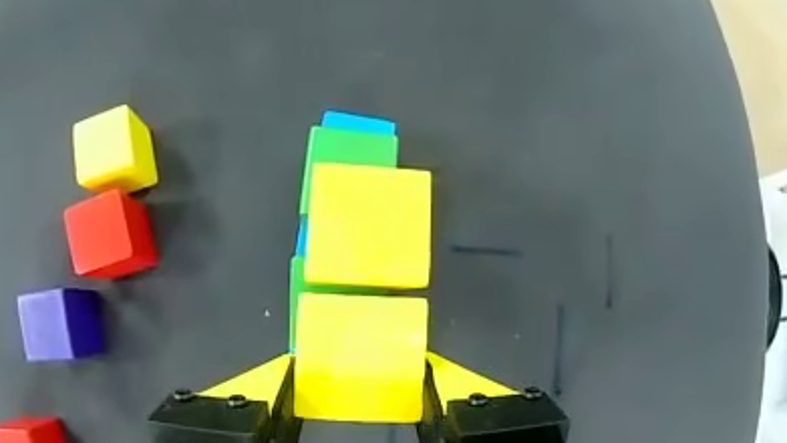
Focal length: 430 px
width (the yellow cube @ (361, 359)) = 2.9 cm
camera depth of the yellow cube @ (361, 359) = 9.1 cm
